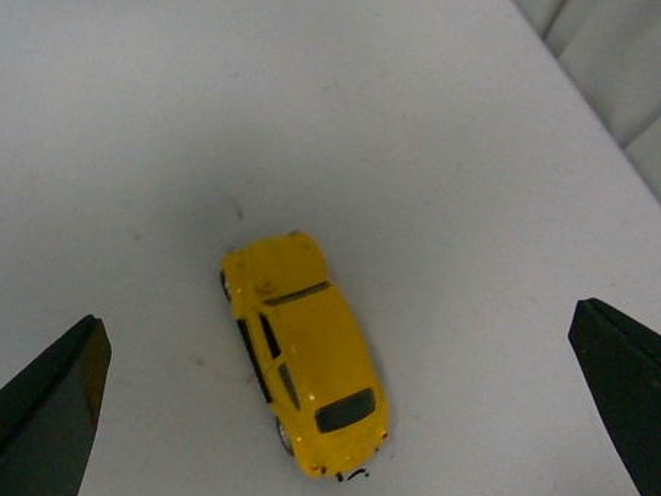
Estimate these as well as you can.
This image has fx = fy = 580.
Tell me how much farther the gripper must advance to line up with the car. Roughly is fine.
Looks like 88 mm.
My camera shows the car; should I move up or down in this frame to point straight at it?
Go down to aim at the car.
